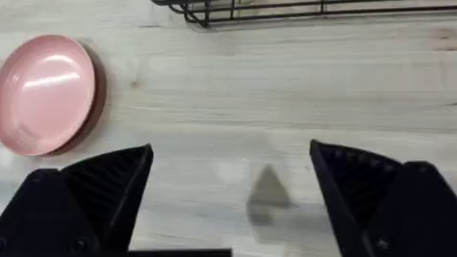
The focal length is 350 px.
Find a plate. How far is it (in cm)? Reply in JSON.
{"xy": [43, 89], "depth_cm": 51.7}
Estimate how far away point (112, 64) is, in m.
0.495
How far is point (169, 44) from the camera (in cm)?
47.7
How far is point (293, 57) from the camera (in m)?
0.428
